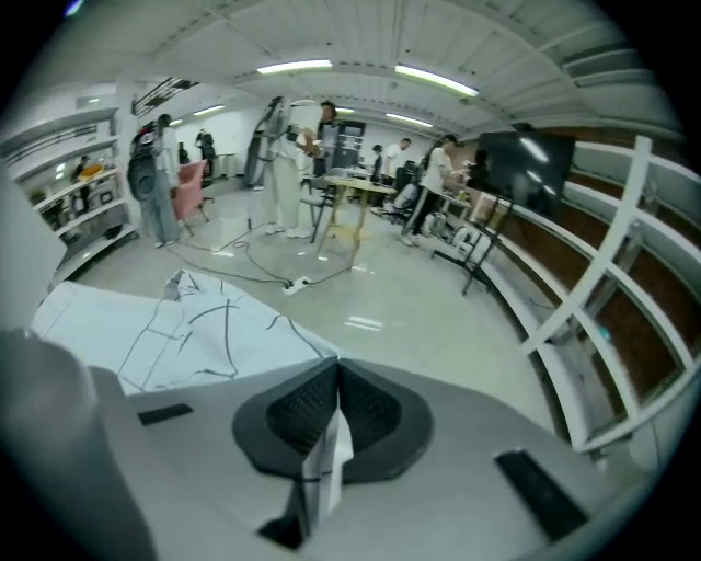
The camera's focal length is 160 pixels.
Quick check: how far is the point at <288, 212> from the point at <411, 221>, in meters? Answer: Just about 1.640 meters.
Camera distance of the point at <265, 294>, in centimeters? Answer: The point at <265, 294> sits about 112.8 centimeters away.
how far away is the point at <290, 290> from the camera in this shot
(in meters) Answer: About 1.194 meters.
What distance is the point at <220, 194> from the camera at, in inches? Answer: I'd say 128.0 inches.
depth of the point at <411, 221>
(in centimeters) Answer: It's roughly 219.1 centimeters from the lens.
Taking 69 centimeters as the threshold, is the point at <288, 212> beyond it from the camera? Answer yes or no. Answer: Yes.
